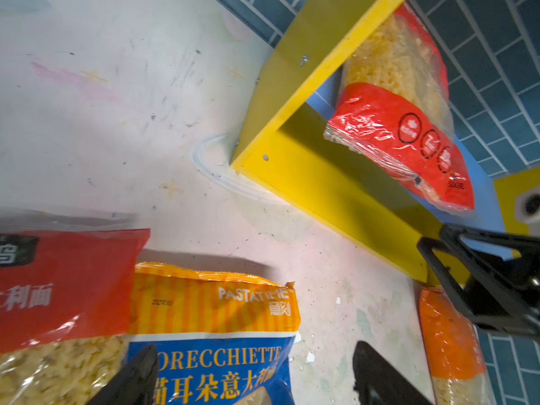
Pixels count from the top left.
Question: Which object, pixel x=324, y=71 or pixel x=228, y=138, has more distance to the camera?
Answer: Pixel x=228, y=138.

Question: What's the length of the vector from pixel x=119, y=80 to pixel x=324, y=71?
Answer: About 228 millimetres.

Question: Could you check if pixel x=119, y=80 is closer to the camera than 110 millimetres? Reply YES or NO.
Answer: NO.

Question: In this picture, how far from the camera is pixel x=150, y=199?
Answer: About 235 millimetres.

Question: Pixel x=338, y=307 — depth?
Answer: About 349 millimetres.

